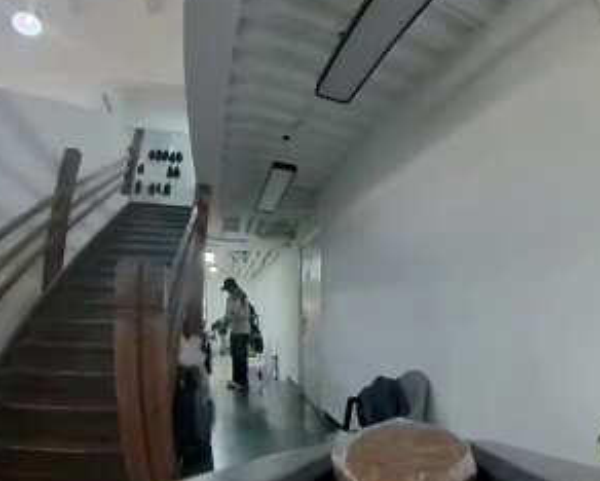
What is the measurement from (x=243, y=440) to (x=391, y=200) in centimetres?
243.3

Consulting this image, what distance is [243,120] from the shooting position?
260.5 cm

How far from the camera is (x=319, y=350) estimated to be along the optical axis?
3.345 meters

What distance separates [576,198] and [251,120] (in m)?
2.382

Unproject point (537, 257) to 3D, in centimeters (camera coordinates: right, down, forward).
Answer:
(83.2, 3.8, 88.7)

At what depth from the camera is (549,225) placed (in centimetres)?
85.3

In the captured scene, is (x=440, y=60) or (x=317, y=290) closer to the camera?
(x=440, y=60)

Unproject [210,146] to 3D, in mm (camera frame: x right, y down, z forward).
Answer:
(-760, -778, 2711)

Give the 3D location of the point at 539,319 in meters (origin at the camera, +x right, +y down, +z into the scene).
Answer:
(0.822, 0.263, 0.836)

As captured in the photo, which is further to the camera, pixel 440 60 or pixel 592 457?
pixel 440 60

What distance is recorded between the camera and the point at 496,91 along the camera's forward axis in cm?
120.0

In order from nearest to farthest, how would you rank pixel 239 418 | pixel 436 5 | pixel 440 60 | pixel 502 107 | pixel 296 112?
pixel 502 107 → pixel 436 5 → pixel 440 60 → pixel 296 112 → pixel 239 418

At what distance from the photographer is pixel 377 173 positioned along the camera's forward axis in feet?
7.765

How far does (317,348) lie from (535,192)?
297.6cm

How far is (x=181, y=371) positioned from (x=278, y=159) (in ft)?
6.993

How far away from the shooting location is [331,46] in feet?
5.691

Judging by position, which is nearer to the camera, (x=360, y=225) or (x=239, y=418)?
(x=360, y=225)

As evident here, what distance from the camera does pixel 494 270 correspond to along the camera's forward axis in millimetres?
1090

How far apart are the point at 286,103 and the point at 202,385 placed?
2.201 metres

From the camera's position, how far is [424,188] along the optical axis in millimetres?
1689

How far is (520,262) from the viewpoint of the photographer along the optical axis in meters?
0.959

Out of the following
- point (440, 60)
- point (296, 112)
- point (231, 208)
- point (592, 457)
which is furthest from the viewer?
point (231, 208)

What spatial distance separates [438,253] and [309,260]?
8.703ft
